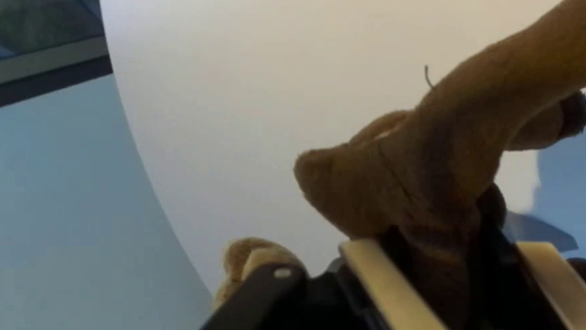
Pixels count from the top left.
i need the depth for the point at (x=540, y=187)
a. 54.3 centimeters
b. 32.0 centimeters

b

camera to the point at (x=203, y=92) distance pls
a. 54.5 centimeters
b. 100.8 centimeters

a

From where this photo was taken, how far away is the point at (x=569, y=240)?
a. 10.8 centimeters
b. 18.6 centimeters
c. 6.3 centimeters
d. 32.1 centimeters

d

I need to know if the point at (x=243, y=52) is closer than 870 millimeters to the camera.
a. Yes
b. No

a

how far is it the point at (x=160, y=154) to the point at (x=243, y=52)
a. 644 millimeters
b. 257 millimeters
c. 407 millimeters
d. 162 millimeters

b

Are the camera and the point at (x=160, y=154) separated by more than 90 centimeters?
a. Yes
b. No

b

